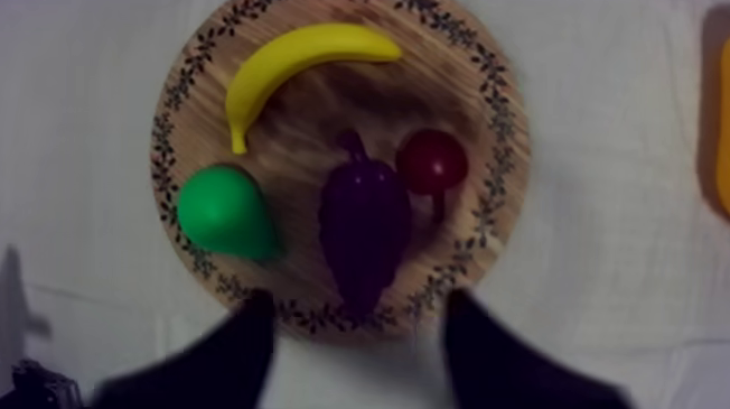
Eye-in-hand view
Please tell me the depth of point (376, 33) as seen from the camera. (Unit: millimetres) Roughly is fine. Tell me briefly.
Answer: Looks like 293 mm.
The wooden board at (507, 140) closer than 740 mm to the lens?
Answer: Yep
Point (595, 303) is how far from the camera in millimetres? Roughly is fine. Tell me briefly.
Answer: Close to 321 mm.
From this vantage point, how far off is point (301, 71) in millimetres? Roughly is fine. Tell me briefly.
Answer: It's 309 mm away.
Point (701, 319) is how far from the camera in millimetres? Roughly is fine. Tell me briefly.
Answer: Maybe 312 mm.
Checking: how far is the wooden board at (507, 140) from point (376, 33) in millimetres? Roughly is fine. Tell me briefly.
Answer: Roughly 123 mm.
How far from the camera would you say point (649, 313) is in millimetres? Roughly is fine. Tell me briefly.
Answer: 317 mm or so.
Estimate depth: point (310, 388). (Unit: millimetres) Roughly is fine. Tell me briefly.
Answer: Close to 348 mm.
